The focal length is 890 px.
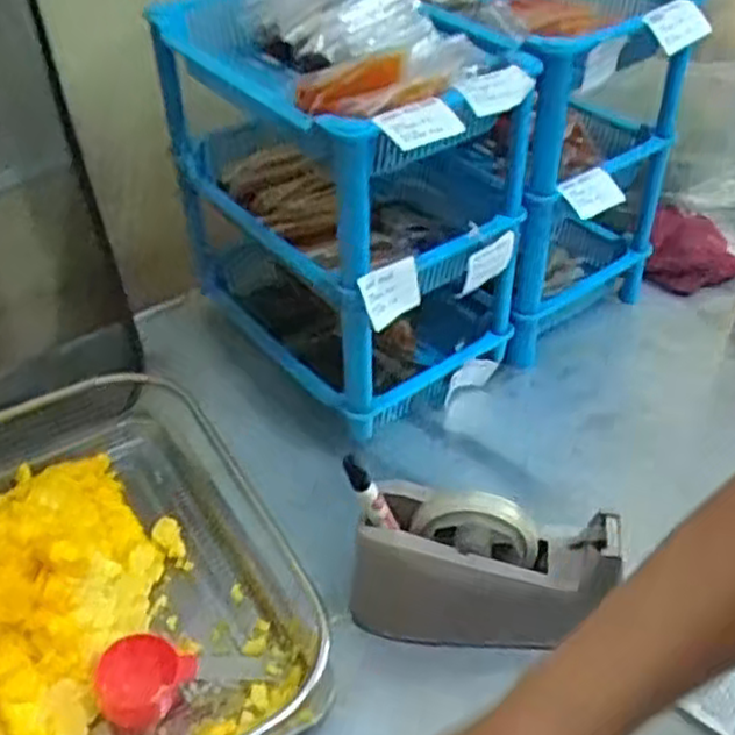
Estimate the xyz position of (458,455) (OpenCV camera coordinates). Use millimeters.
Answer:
(85, 81, 830)

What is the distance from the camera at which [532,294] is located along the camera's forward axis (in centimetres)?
86.9

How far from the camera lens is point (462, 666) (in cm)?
69.0

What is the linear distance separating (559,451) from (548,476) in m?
0.03

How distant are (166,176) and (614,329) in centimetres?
49.5

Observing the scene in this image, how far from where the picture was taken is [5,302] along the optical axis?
1.06m

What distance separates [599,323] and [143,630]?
0.52 meters

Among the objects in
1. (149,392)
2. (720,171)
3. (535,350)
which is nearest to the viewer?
(149,392)

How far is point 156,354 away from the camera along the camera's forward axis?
0.97 m

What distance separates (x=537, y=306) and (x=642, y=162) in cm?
17.1

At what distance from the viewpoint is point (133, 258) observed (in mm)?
978

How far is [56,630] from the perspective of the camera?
0.64 metres

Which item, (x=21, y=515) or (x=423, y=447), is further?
(x=423, y=447)

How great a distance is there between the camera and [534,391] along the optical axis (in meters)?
0.87

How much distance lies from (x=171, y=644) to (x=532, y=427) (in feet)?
1.24

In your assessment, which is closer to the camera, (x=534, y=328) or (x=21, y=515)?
(x=21, y=515)

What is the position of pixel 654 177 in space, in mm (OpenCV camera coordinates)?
(290, -192, 882)

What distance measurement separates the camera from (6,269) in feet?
3.39

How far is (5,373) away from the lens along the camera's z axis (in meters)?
1.12

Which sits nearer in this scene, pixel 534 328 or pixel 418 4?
pixel 418 4

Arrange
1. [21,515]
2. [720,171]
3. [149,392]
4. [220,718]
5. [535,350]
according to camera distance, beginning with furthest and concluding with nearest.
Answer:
[720,171]
[535,350]
[149,392]
[21,515]
[220,718]

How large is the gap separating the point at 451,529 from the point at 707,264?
593mm

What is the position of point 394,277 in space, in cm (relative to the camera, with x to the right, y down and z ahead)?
(2.1, -7.0, 68.7)
